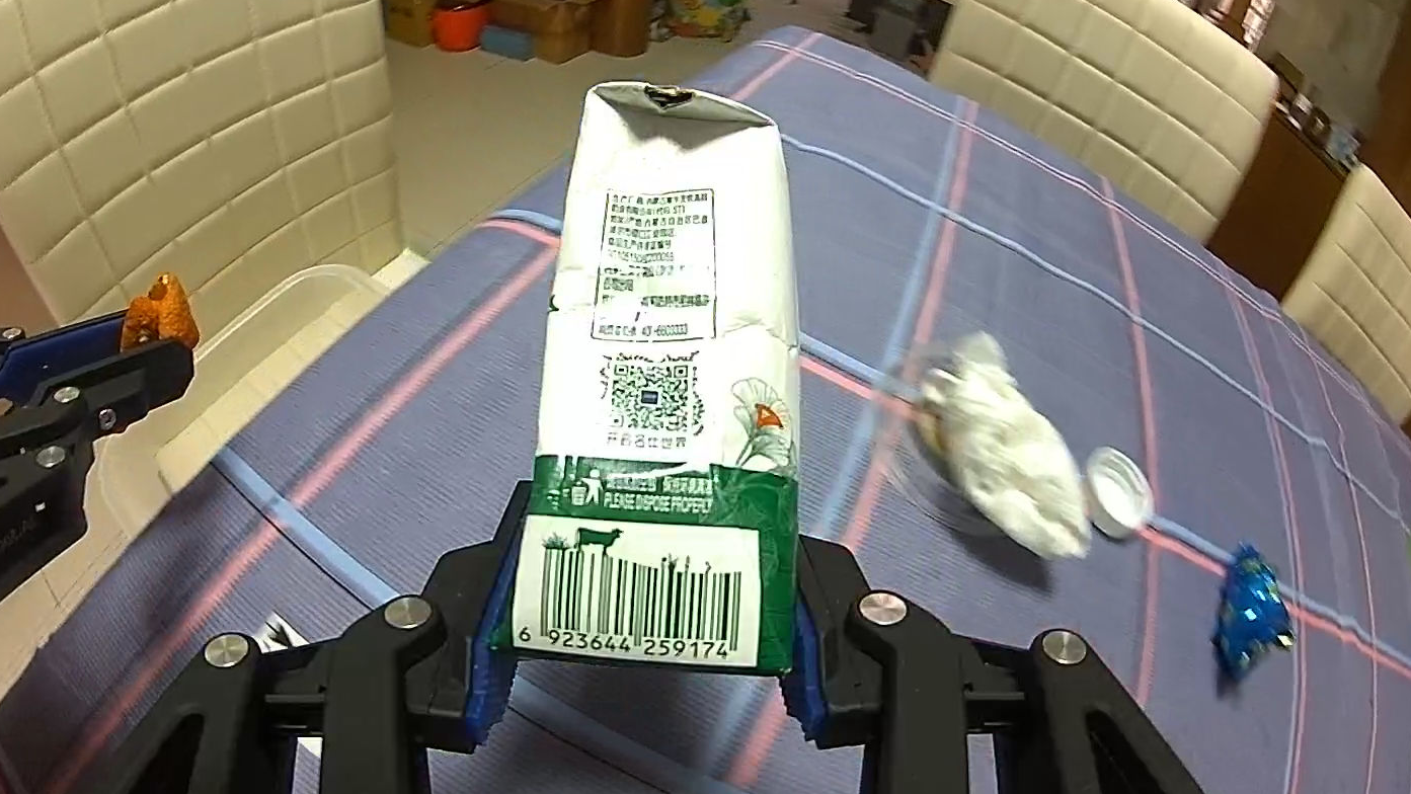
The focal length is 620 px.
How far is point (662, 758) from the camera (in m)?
0.141
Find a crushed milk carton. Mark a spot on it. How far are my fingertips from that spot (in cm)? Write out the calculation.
Where the fingertips would meet: at (649, 507), depth ≈ 12.9 cm
Crushed milk carton: at (657, 545), depth ≈ 8.1 cm
Ahead = object depth − fingertip depth = 8.1 − 12.9 = -4.8 cm
Right of the fingertips ≈ 0.1 cm
Down from the fingertips ≈ -0.8 cm
Total distance = √(ahead² + right² + down²) = √((-4.8)² + 0.1² + (-0.8)²) = 4.9 cm
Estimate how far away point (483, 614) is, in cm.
7.8
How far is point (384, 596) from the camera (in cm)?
16.0
